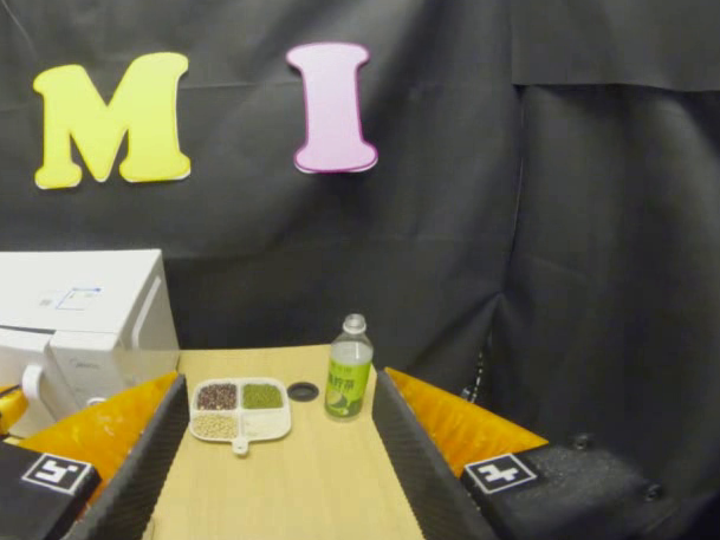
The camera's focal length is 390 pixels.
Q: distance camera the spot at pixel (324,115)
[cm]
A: about 68 centimeters
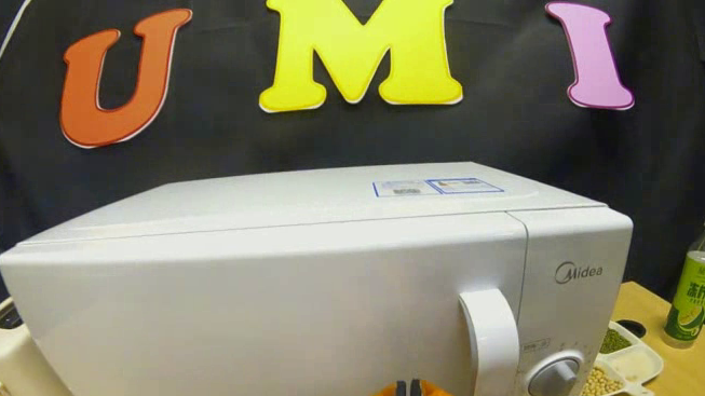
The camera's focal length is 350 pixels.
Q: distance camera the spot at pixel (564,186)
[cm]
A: about 53 centimeters
